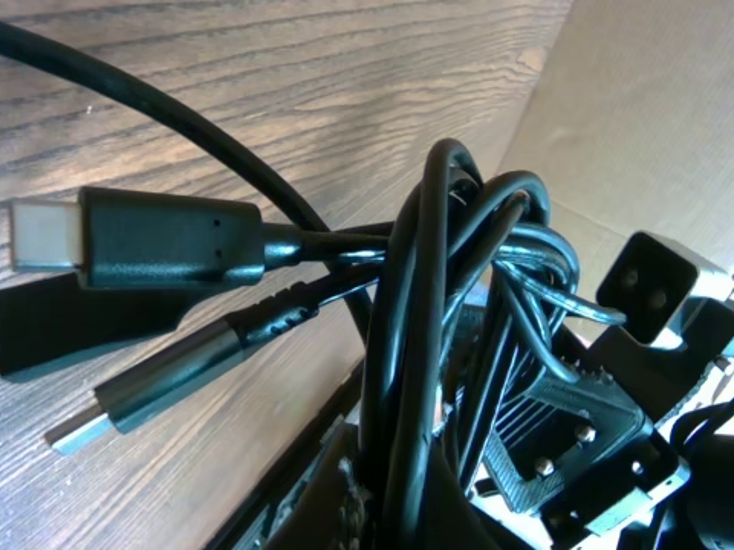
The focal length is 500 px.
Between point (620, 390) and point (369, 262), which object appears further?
point (620, 390)

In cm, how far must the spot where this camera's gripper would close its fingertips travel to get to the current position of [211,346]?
3.9

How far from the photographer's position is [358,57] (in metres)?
0.23

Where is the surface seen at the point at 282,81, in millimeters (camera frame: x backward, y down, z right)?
(-188, -73, -32)

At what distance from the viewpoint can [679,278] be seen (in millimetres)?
202

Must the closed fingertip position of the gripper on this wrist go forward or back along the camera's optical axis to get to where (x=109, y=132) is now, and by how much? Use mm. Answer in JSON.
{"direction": "forward", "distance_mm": 38}

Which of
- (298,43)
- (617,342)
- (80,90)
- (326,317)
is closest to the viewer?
(80,90)

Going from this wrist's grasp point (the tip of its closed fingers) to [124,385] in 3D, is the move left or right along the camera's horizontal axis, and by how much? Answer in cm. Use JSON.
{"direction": "left", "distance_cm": 4.2}

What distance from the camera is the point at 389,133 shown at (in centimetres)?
31.6

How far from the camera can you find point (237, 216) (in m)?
0.08

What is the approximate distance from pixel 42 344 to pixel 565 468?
0.613ft

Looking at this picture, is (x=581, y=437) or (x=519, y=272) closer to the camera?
(x=519, y=272)

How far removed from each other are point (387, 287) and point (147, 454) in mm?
210

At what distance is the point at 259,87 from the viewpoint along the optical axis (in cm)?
17.8

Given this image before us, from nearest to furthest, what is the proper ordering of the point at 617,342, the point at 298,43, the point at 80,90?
the point at 80,90 → the point at 298,43 → the point at 617,342

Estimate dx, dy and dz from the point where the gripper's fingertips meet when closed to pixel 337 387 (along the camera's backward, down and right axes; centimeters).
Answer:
(-46.0, 9.1, -3.7)

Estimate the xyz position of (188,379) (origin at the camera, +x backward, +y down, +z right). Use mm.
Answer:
(-84, 18, -30)

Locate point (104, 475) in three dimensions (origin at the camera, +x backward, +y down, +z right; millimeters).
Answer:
(-216, 86, -111)

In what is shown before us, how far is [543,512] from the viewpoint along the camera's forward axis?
204 mm

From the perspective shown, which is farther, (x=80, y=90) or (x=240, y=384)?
(x=240, y=384)

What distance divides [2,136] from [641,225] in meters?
0.89

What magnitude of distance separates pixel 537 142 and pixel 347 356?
1.770ft

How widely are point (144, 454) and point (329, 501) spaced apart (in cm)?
20.8

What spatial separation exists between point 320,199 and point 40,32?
0.565 feet

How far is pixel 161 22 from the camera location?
130mm

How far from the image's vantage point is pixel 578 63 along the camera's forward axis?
2.476 ft

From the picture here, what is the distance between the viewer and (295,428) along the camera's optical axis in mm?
480
